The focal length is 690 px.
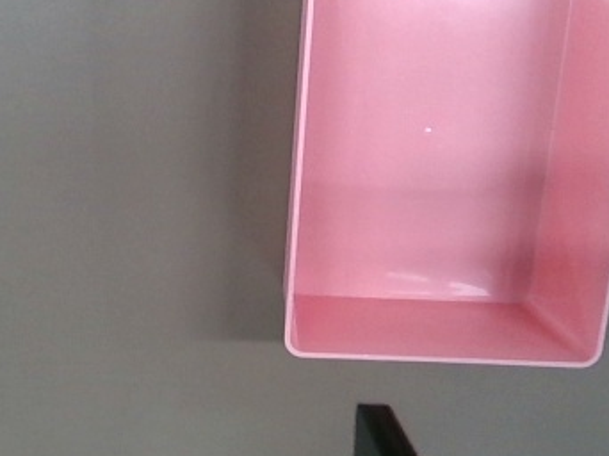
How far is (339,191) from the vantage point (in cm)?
60.6

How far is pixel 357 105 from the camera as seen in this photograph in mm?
586

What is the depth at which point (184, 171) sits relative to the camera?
584mm

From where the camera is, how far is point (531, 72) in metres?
0.599

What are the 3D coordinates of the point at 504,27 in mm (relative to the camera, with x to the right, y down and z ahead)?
(164, -167, 585)

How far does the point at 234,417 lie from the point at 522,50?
1.352ft

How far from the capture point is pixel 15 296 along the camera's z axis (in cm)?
59.5

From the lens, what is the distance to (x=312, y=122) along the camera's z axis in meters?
0.585

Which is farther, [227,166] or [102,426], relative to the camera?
[102,426]

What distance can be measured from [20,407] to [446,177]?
0.438 meters

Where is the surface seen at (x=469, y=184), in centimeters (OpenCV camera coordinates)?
(14.0, -3.9, 62.0)

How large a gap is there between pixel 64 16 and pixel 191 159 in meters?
0.159

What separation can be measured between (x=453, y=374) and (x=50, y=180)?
1.325ft

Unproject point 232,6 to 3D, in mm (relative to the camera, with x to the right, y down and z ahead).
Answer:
(-59, -182, 550)

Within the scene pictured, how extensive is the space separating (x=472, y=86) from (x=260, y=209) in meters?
0.206

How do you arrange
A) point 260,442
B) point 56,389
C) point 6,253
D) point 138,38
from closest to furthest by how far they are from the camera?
point 138,38 → point 6,253 → point 56,389 → point 260,442

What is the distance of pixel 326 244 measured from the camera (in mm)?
619

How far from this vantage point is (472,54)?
58.7 cm

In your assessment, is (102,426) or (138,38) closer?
(138,38)

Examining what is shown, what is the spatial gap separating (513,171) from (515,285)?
10.4 cm

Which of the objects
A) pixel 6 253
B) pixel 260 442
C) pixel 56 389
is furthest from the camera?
pixel 260 442

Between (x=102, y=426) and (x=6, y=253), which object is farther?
(x=102, y=426)

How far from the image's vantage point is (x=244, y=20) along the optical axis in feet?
1.820
